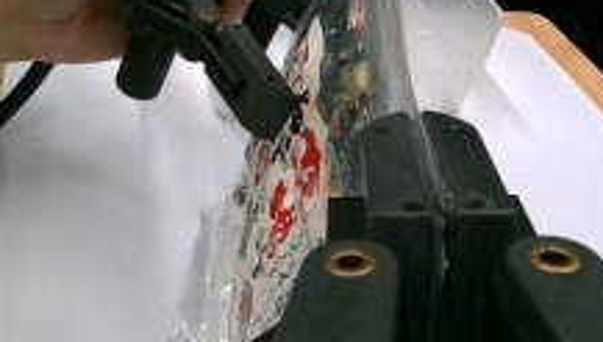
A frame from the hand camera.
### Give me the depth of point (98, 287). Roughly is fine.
Depth: 34 cm.

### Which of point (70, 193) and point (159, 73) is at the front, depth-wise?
Point (159, 73) is closer.

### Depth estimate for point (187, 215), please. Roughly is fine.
Maybe 39 cm.

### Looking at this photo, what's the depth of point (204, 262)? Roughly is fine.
Its depth is about 36 cm.

